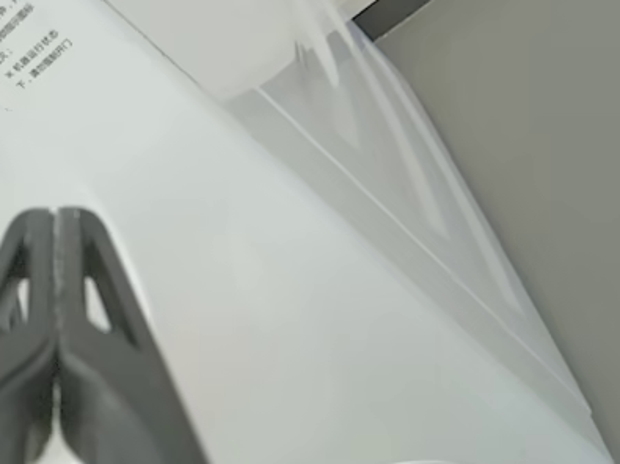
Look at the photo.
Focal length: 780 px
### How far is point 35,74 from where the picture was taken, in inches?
I'd estimate 11.1 in.

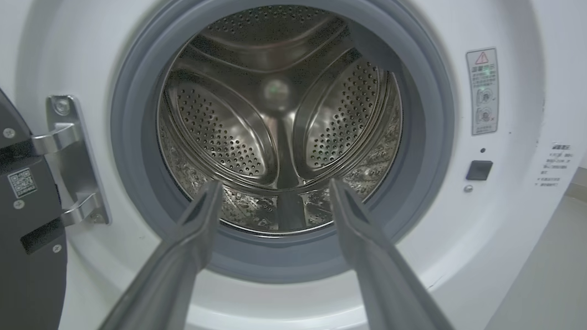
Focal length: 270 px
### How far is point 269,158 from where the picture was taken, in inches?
I'd estimate 27.1 in.

